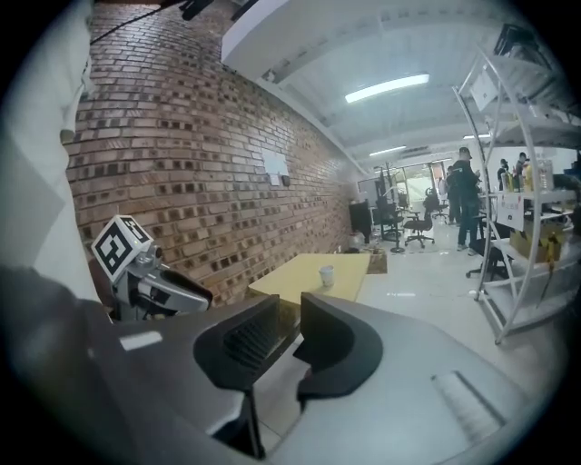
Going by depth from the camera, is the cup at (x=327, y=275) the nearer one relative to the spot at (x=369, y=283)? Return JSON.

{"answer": true}

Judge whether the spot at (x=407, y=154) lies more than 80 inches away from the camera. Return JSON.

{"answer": true}

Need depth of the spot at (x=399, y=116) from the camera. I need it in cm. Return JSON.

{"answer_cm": 213.5}

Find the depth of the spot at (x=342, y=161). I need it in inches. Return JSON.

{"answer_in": 117.2}

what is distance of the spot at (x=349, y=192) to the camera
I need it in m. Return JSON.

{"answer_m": 3.060}

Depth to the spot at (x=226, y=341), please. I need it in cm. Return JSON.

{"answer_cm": 5.5}

